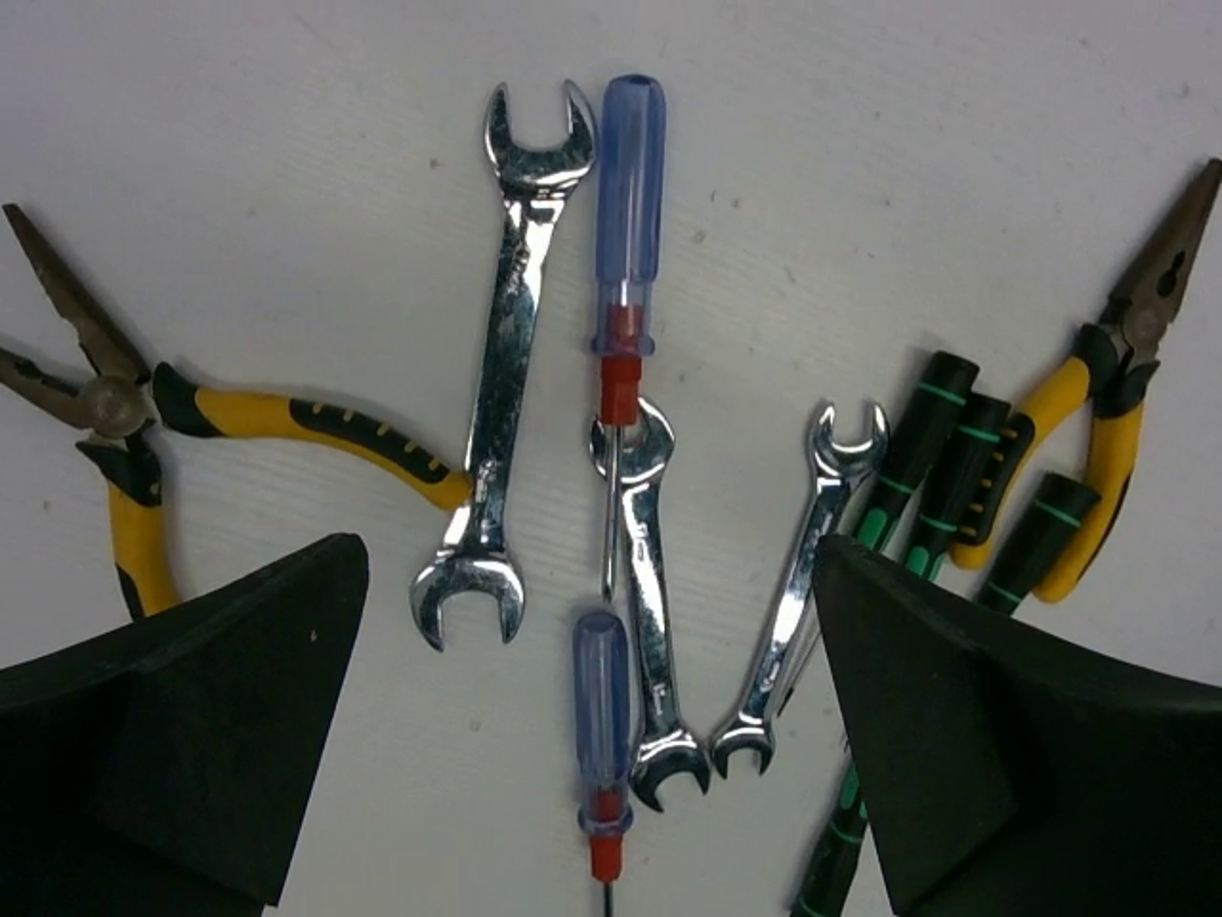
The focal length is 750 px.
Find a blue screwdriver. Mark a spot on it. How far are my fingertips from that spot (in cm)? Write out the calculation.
Where the fingertips would meet: pixel (586, 551), depth ≈ 14.9 cm
Blue screwdriver: pixel (600, 640), depth ≈ 25.1 cm
Ahead = object depth - fingertip depth = 25.1 - 14.9 = 10.2 cm
Right of the fingertips ≈ 0.1 cm
Down from the fingertips ≈ 4.1 cm
Total distance = √(ahead² + right² + down²) = √(10.2² + 0.1² + 4.1²) = 11.0 cm
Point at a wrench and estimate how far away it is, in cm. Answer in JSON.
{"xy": [472, 562], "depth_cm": 24.7}
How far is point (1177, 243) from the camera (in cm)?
25.6
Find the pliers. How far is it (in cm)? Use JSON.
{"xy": [128, 396], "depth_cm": 21.3}
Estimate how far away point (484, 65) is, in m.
0.216
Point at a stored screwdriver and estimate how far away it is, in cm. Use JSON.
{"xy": [634, 104], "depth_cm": 21.4}
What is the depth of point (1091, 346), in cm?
25.9
